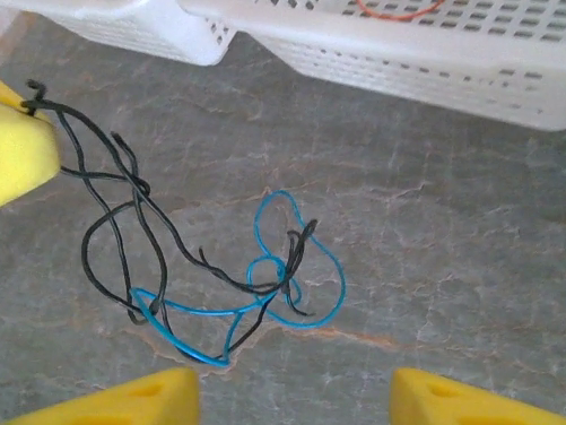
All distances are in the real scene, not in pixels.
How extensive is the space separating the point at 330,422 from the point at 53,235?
286 millimetres

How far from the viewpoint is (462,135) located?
0.27 m

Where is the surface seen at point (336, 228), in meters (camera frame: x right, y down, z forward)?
(0.033, 0.010, 0.276)

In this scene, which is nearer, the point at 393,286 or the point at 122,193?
the point at 393,286

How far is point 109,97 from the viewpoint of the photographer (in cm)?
42.8

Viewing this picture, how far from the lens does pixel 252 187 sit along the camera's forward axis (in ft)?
1.04

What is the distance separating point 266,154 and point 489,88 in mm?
159

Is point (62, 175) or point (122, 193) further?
point (62, 175)

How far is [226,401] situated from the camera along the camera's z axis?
261 millimetres

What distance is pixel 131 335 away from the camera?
0.31 metres

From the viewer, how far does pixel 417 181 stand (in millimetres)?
266

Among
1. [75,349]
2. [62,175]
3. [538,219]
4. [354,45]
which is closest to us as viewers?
[354,45]

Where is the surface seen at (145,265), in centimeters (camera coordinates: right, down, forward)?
(-10.2, 3.9, 32.9)

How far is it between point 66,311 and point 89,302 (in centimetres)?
2.4

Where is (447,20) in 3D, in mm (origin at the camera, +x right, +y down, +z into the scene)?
(111, -128, 294)

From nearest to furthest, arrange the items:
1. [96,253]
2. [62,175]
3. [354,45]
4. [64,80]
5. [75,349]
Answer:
[354,45] < [75,349] < [96,253] < [62,175] < [64,80]

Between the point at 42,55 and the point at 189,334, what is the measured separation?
1.331 ft

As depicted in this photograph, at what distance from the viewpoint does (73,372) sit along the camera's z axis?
31.7cm

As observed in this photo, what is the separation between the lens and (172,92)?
1.292 feet

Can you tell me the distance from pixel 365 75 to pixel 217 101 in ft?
0.47

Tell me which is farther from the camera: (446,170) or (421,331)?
(446,170)

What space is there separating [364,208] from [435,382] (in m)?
0.20

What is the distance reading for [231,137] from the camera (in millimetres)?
343
